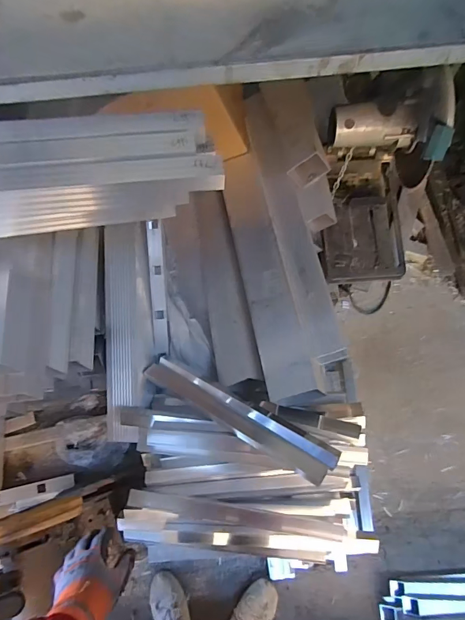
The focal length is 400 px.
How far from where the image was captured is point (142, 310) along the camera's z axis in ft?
3.616

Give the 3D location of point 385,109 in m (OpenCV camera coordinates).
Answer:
(0.384, -0.501, 1.044)

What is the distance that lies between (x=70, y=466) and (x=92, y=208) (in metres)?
0.828

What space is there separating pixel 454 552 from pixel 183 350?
3.312 feet

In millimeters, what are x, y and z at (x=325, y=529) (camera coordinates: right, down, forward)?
(249, 587, 1018)

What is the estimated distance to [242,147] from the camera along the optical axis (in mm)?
1163

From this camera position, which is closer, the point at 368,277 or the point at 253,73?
the point at 253,73

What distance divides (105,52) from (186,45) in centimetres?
12.0

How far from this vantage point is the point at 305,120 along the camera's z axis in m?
1.229

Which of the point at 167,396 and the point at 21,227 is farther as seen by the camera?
the point at 167,396

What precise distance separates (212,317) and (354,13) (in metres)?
0.697

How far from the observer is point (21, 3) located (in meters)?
0.657

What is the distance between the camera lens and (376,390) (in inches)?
49.95

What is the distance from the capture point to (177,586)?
41.73 inches

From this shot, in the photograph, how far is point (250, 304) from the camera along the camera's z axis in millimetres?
1023

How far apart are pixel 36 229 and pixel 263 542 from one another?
102.2 cm

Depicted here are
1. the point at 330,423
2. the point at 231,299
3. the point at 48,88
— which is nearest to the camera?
the point at 48,88

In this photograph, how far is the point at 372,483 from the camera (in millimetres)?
1199

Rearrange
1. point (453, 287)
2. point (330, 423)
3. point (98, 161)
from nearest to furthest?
1. point (98, 161)
2. point (330, 423)
3. point (453, 287)

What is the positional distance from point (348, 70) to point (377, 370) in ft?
2.960

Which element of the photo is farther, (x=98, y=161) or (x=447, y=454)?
(x=447, y=454)

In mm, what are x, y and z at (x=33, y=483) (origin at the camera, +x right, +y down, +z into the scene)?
(-610, 532, 1169)

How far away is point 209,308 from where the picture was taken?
1.108 metres
